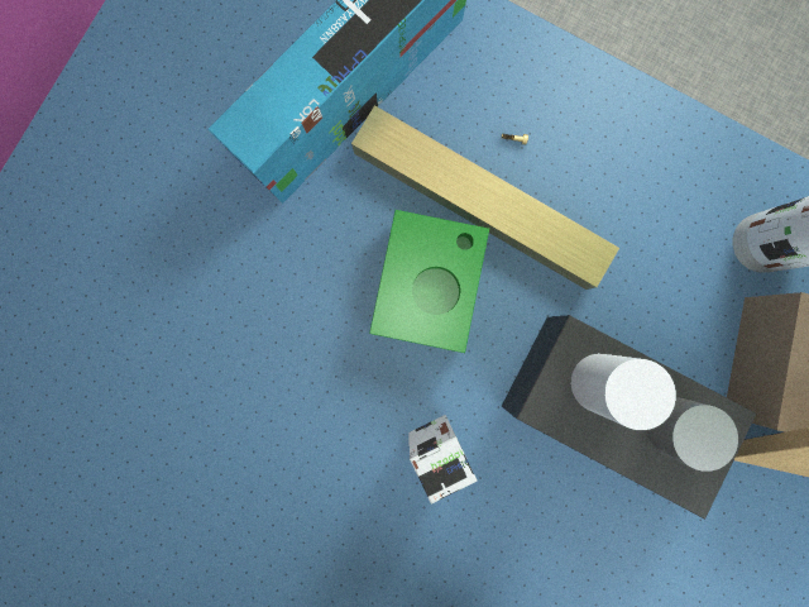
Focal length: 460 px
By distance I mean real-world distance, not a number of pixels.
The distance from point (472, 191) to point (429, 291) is 7.7 cm.
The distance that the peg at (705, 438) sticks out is 2.9 cm.
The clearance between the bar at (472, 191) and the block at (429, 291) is 0.5 cm.
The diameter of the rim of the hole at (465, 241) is 1.2 cm.
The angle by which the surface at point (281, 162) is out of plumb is 0 degrees.
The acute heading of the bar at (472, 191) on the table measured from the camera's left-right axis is 31 degrees.
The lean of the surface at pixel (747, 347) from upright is 0 degrees.
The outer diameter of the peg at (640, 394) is 3.7 cm.
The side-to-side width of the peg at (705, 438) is 3.7 cm.
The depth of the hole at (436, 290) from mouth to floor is 1.1 cm.
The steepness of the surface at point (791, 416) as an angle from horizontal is 0 degrees.
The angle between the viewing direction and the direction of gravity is 3 degrees.
